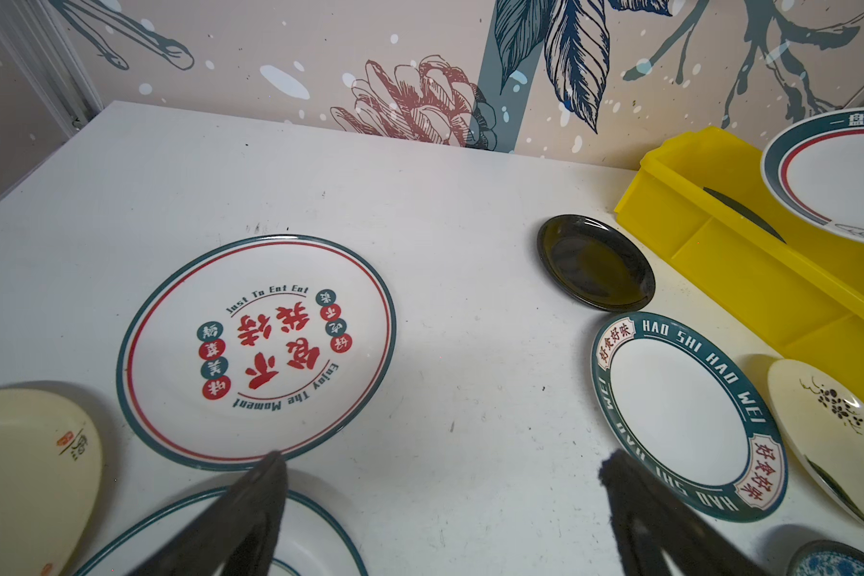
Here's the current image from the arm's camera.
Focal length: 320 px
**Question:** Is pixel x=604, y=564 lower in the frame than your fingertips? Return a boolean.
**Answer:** True.

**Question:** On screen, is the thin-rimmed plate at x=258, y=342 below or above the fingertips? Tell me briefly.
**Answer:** The thin-rimmed plate at x=258, y=342 appears above the fingertips in the shot.

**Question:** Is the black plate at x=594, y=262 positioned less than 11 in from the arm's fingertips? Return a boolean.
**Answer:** false

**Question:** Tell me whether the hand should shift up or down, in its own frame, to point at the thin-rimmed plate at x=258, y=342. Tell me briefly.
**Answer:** Shift down.

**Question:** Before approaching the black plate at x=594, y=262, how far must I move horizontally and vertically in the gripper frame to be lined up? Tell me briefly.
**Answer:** Move the gripper 7.8 in right and 3.1 in down.

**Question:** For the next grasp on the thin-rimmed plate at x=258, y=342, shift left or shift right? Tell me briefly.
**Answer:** The thin-rimmed plate at x=258, y=342 lies to the gripper's left.

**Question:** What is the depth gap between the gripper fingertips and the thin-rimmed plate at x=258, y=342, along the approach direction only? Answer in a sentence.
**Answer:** Ignoring sideways offset, the thin-rimmed plate at x=258, y=342 is ahead of the fingertips along the approach axis by 6.4 in.

